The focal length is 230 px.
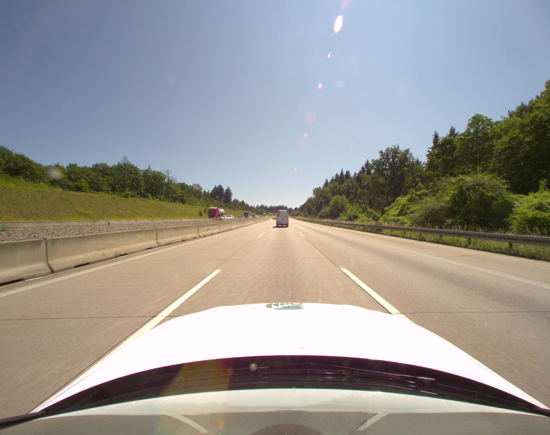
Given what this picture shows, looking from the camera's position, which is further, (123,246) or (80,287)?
(123,246)

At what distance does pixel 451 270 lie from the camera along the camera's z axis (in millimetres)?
6146

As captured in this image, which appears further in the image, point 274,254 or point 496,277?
point 274,254

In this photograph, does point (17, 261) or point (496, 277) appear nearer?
point (496, 277)

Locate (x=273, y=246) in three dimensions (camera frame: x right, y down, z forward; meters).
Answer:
(-0.05, 1.52, 12.52)

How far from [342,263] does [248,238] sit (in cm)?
1042

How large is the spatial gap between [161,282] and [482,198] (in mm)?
19042

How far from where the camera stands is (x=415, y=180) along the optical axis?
54549 mm

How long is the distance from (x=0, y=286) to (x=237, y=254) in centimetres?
646

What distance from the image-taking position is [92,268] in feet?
24.8

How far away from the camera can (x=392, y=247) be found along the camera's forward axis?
11.0 m

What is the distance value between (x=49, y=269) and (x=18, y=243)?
106 centimetres

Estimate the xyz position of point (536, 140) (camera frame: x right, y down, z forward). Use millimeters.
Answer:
(31525, -9130, 26701)

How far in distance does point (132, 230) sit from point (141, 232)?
2.04 m

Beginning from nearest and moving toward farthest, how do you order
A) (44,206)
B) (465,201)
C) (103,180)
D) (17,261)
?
(17,261) < (465,201) < (44,206) < (103,180)

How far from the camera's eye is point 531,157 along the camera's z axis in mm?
26750

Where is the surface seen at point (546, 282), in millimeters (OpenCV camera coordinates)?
(6011, 1405, 4929)

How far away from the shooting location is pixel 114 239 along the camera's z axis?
9.75 metres

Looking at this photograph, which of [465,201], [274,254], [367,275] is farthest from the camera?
[465,201]

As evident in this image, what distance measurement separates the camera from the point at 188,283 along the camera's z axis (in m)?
5.50

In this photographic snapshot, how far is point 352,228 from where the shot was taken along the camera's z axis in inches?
1114

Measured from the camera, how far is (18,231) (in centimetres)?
879

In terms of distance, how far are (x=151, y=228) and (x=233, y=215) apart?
48.1m
